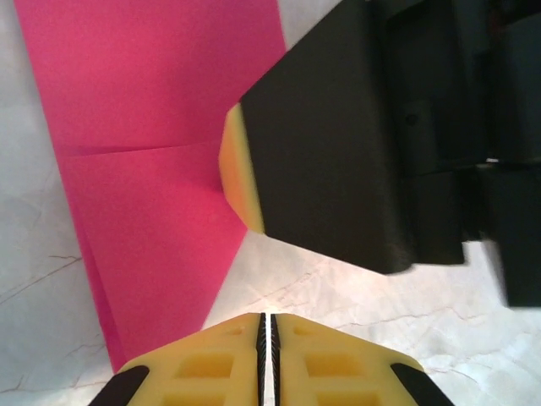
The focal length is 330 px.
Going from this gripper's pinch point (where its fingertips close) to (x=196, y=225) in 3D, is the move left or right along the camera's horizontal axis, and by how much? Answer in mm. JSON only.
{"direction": "left", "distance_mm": 26}

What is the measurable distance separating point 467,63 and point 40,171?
0.11 m

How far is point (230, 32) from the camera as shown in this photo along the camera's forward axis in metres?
0.13

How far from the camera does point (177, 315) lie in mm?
118

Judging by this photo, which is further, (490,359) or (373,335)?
(490,359)

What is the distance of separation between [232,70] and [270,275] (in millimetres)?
83

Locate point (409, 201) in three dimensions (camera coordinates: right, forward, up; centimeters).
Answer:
(3.0, 7.0, 0.1)

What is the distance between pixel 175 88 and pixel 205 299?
78 millimetres

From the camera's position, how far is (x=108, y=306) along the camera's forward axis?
10.8 cm

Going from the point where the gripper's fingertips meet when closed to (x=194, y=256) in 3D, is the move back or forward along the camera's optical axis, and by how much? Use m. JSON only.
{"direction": "forward", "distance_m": 0.028}

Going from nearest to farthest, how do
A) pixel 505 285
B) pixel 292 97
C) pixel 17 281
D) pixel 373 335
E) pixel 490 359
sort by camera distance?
pixel 505 285 → pixel 292 97 → pixel 17 281 → pixel 373 335 → pixel 490 359

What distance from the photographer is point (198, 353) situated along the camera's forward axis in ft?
0.23

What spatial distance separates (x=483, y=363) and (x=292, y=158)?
0.726 ft

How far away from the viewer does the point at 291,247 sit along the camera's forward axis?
14.2 centimetres

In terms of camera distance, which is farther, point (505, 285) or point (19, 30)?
point (19, 30)

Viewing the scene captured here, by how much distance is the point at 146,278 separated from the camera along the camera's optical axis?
113 millimetres

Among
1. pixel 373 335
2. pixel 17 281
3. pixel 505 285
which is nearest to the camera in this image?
pixel 505 285

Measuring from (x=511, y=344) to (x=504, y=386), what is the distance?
2.8 cm

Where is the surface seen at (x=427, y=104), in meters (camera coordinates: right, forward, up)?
(0.033, 0.066, 0.020)

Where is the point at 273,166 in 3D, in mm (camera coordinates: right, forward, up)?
(2, 82, 9)

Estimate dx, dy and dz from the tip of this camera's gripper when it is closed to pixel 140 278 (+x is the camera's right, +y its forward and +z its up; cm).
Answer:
(-4.3, 1.9, 1.0)

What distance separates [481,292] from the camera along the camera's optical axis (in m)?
0.21

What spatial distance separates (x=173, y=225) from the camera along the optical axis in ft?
0.38

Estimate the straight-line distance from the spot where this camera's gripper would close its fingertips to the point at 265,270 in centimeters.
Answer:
4.4

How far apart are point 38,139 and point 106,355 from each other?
0.235 ft

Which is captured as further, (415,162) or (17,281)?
(17,281)

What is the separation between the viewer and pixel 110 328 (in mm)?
108
